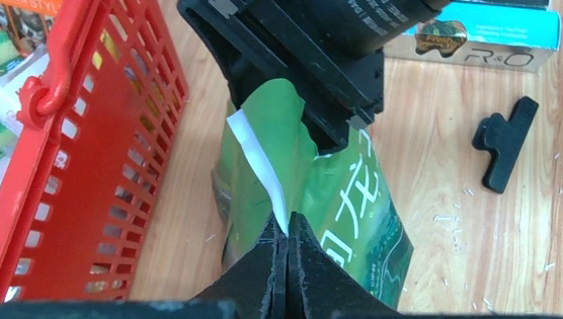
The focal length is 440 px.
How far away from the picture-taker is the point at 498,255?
0.40 metres

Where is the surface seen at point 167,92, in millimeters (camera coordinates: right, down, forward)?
(-103, -60, 399)

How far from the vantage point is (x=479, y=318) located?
0.03 meters

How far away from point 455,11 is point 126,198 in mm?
348

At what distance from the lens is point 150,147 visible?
1.270 feet

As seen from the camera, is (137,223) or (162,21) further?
(137,223)

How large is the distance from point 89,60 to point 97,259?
16.1 cm

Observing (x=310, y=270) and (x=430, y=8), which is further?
(x=430, y=8)

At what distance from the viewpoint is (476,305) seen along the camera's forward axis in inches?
15.33

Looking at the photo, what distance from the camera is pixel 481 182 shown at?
0.42m

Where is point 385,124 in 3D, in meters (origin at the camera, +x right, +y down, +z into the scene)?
(0.106, -0.036, 0.444)

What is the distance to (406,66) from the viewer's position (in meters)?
0.46

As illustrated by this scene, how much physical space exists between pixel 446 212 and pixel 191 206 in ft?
0.82

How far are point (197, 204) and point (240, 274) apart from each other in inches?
14.14

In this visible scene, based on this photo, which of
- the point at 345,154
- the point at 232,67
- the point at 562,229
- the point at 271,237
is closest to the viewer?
the point at 271,237

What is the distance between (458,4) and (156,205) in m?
0.36

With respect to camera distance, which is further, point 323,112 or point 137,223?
point 137,223

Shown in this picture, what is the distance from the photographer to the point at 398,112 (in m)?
0.45

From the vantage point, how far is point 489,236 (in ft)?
1.33

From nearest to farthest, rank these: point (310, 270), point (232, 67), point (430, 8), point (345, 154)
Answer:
point (310, 270) < point (430, 8) < point (232, 67) < point (345, 154)

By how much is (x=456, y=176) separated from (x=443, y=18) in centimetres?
15.2

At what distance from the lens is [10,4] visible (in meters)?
0.34

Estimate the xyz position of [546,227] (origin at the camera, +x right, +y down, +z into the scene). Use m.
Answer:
(0.249, 0.064, 0.401)
